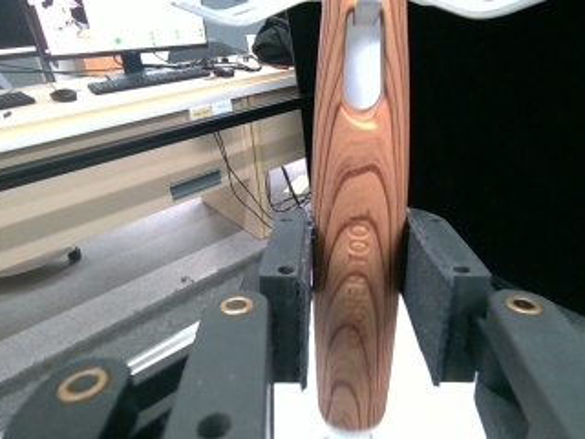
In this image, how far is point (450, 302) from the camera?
75mm

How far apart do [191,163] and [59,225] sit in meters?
0.481

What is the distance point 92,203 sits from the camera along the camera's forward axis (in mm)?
1359

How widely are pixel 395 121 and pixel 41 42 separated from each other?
5.544ft

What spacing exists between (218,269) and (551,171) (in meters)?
1.299

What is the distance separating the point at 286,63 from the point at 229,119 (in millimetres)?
647

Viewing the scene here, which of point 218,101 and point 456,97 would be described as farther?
point 218,101

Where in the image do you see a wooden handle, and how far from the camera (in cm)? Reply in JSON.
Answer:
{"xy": [357, 275], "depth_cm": 10.1}

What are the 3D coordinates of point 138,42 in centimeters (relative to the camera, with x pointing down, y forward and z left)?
(-69.0, 158.2, 60.1)

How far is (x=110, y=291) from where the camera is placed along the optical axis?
1.635 meters

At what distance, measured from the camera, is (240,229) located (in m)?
1.969

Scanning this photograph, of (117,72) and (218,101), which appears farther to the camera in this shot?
(117,72)

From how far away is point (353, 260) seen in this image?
0.326 ft

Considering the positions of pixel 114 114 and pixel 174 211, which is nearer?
pixel 114 114

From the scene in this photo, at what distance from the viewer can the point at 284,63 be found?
1700 millimetres

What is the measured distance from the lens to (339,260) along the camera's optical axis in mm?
101

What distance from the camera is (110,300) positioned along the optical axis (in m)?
1.584

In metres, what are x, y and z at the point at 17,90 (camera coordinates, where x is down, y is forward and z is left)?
(-0.462, 1.473, 0.982)
